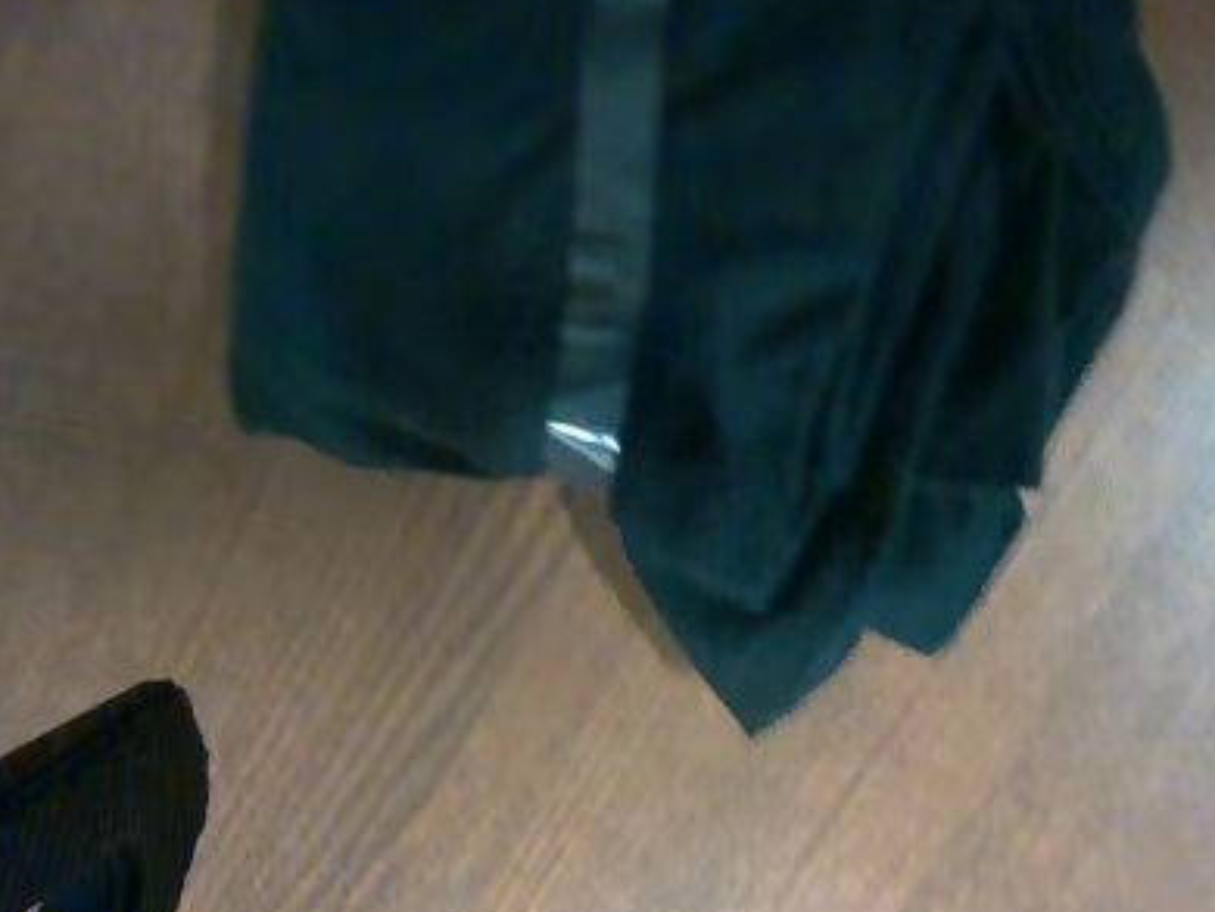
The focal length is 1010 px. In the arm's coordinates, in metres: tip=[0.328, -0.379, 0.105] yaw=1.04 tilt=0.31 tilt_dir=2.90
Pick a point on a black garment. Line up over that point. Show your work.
Black garment: at (914, 122)
Spot straight below the gripper: (729, 516)
Error right in the image ≈ 0.030 m
Error up in the image ≈ 0.066 m
Image right, in the arm's axes = (cos(yaw), sin(yaw)) = (cos(1.04), sin(1.04)) = (0.506, 0.862)
Image up, in the arm's axes = (-sin(yaw), cos(yaw)) = (-0.862, 0.506)
Move = error right × image right + error up × image up = 0.030 × (0.506, 0.862) + 0.066 × (-0.862, 0.506) = (-0.042, 0.059) m
Goal = tip + move = (0.328, -0.379) + (-0.042, 0.059) = (0.286, -0.320) m
Distance to move = √((-0.042)² + 0.059²) = 0.072 m
Lined up before the move (within 0.02 m)? 0.072 ≥ 0.02, so no
